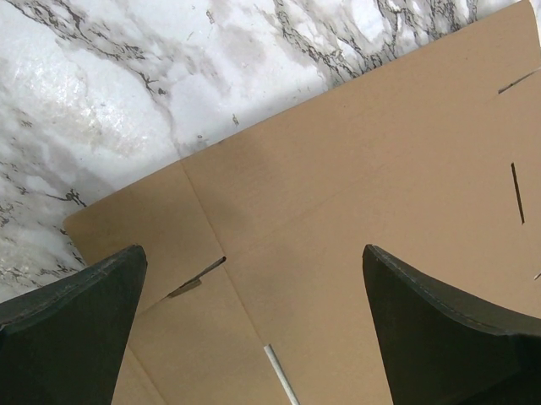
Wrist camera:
1. Is the spot at (319, 211) set back farther from the camera than the spot at (72, 256)? True or false?
true
2. Depth of the spot at (193, 278) from the viewer, in mm? Leave out the unit.
192
3. Checking: how far is the spot at (316, 176) from the spot at (336, 388), in mm? Leave out the unit.
145
4. Tell me how far into the scene the spot at (425, 206) sits, measured from the camera. Give it in mm. Leave out the unit.
267
